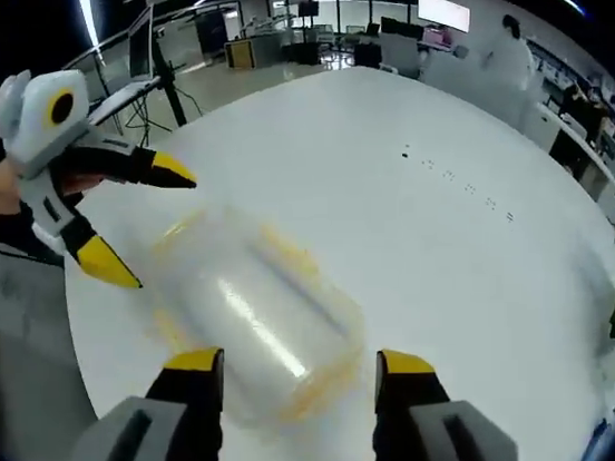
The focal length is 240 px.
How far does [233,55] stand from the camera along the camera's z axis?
3.76m

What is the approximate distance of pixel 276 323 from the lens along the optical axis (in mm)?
206

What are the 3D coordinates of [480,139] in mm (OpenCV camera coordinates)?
(431, -228, 432)

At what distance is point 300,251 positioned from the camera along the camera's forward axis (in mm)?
256

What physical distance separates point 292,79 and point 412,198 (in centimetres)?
356.8

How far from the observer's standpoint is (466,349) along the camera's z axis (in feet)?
0.57

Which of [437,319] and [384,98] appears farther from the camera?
[384,98]

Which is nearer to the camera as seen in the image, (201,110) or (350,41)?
(201,110)

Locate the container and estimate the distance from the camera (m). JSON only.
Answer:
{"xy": [256, 326], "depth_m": 0.205}

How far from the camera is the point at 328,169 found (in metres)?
0.34

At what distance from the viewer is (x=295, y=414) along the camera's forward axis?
6.01 inches

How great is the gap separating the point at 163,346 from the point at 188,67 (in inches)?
257.51

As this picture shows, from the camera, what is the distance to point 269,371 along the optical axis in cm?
17.8

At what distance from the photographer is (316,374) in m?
0.18

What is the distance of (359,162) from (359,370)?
0.29 metres

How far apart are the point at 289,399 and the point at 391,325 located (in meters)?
0.12

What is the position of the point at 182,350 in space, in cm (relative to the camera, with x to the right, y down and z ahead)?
(-12.4, 11.9, 18.7)

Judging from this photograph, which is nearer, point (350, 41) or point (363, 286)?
point (363, 286)
